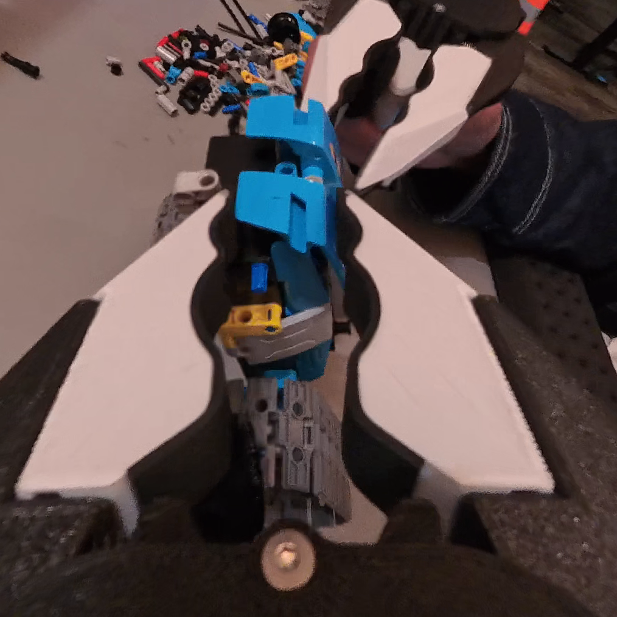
more distant: the point at (543, 498) or the point at (471, 188) = The point at (471, 188).
distant one of the point at (233, 50), the point at (294, 285) = The point at (233, 50).
measured depth of the point at (130, 365) = 8.0 centimetres.
range the point at (471, 188) to the point at (294, 285) = 28.4 centimetres.
